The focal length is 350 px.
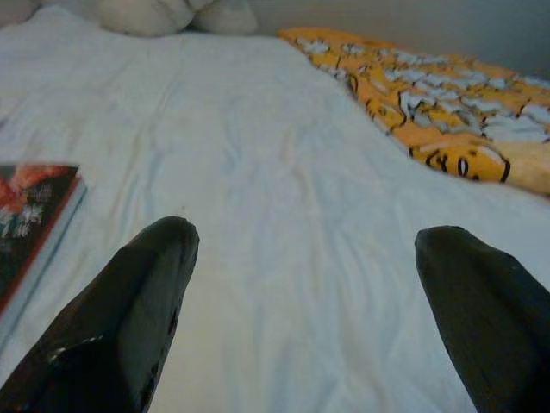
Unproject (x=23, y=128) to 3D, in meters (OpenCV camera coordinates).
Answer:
(-0.309, -0.095, 0.431)

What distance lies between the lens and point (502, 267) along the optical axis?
0.233 feet

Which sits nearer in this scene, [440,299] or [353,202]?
[440,299]

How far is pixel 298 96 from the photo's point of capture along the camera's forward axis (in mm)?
684

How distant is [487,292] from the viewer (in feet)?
0.22

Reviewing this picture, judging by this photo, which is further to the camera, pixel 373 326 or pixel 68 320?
pixel 373 326

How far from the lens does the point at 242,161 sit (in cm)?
43.9

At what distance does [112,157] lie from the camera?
40.6cm

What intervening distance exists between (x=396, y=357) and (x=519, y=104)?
0.85 meters

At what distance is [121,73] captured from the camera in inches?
25.58

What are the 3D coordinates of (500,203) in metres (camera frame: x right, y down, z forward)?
(0.281, -0.004, 0.431)

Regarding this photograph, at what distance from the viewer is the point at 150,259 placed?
0.241 ft

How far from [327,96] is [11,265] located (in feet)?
1.98

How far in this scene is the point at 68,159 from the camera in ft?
1.27

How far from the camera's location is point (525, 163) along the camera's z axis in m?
0.47

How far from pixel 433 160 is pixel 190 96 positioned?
0.40 metres

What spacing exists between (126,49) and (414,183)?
699 millimetres

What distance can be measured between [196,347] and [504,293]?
207 millimetres

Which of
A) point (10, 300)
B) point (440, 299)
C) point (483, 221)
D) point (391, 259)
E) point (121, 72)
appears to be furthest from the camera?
point (121, 72)

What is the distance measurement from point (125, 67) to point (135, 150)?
0.35 meters

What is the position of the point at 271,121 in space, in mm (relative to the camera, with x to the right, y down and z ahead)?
(-6, -136, 563)

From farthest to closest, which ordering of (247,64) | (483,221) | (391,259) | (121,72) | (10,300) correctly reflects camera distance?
(247,64) > (121,72) > (483,221) > (391,259) > (10,300)

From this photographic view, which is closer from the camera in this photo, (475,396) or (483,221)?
(475,396)
